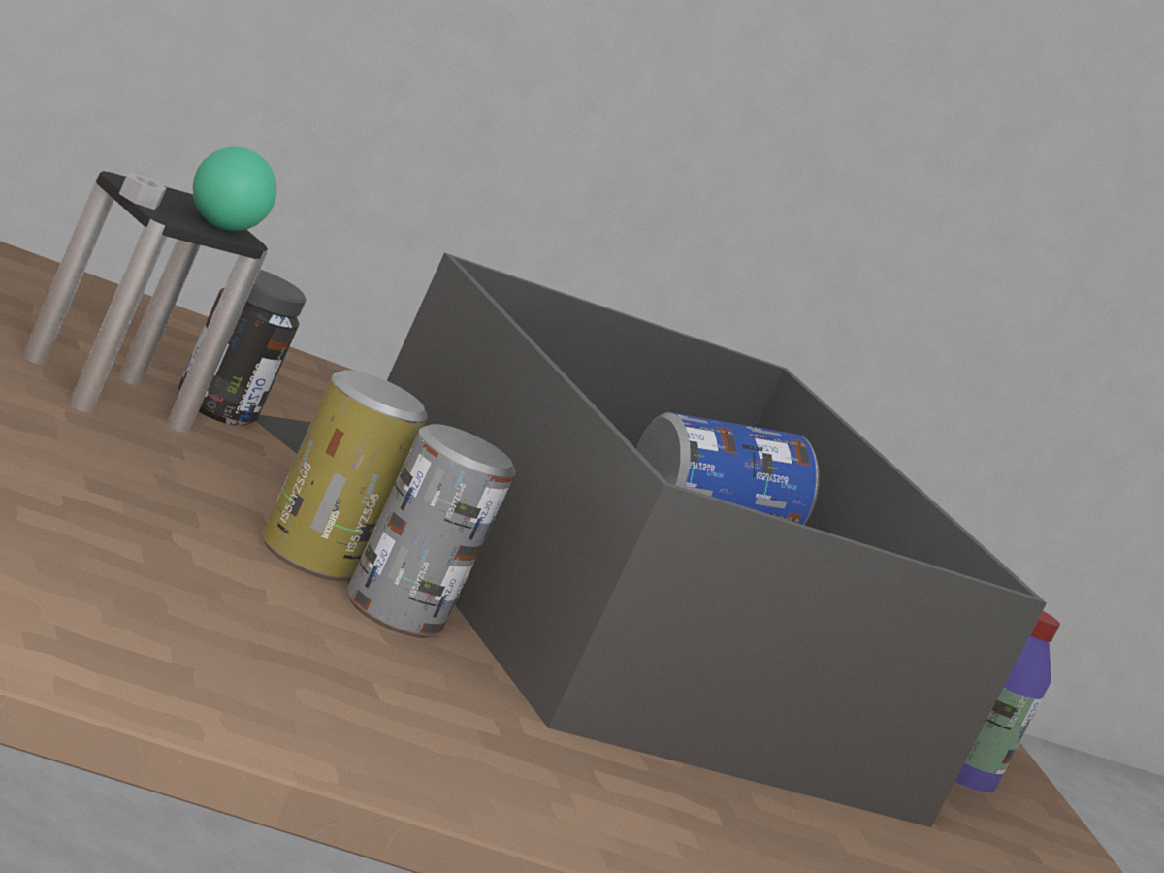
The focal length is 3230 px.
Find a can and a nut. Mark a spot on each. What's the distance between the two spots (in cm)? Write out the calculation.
Can: at (735, 464), depth ≈ 217.9 cm
Nut: at (143, 190), depth ≈ 214.3 cm
Difference in the image plane ≈ 43.4 cm
Depth difference = 217.9 - 214.3 = 3.6 cm
Total distance = sqrt(difference in the image plane^2 + depth difference^2) = sqrt(43.4^2 + 3.6^2) = 43.5 cm
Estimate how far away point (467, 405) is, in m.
2.184
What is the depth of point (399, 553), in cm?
200.8
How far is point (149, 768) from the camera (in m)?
1.702
